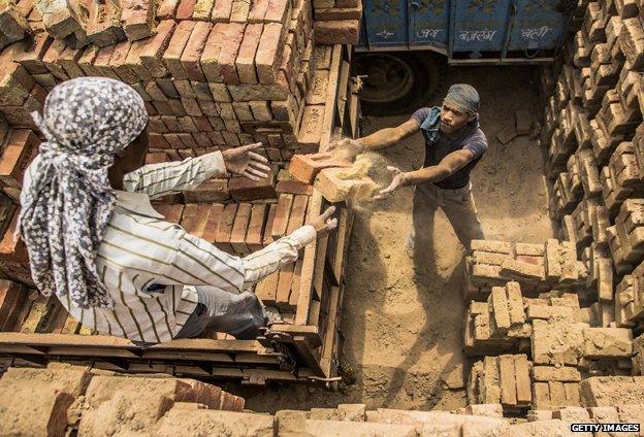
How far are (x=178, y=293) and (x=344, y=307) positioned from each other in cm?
272

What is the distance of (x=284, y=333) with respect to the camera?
3.46m

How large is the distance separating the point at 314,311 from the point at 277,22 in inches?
89.2

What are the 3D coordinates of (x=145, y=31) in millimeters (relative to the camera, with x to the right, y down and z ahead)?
(-1333, -1411, 3713)

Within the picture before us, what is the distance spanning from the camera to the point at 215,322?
3.65m

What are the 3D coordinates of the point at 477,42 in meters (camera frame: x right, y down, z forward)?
(1.71, -1.94, 5.43)

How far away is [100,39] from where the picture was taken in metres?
3.81

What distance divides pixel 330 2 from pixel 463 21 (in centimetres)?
153

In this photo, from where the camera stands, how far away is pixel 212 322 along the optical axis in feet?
11.9

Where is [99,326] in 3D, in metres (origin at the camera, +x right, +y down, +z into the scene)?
(-1.28, 0.62, 2.83)

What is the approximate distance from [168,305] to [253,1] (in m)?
2.50

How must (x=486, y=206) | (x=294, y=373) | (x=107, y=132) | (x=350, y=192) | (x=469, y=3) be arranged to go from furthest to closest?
(x=486, y=206)
(x=469, y=3)
(x=294, y=373)
(x=350, y=192)
(x=107, y=132)

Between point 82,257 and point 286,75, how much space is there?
86.7 inches

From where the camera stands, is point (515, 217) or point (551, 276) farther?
point (515, 217)

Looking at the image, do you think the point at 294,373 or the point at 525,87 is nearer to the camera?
the point at 294,373

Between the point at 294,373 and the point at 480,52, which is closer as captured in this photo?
the point at 294,373

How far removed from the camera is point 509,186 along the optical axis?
19.7 ft

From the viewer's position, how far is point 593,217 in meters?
4.68

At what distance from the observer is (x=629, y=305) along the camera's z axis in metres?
4.05

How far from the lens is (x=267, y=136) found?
14.1 ft

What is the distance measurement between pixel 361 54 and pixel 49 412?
194 inches

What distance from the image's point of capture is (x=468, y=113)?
3.87 metres

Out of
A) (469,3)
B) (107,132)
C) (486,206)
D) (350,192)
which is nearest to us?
(107,132)
